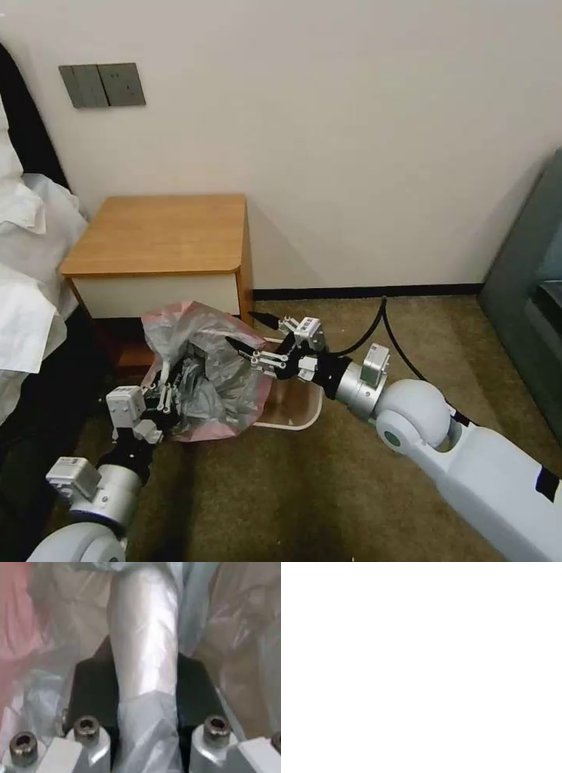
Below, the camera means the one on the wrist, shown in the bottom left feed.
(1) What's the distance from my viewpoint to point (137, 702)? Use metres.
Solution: 0.105 metres
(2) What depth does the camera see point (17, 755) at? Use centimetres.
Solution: 8.7 centimetres
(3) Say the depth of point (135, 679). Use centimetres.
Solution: 10.7 centimetres
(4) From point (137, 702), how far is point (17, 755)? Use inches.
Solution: 1.5 inches
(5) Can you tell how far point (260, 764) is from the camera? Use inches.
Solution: 3.2 inches
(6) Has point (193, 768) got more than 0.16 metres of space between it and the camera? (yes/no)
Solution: no
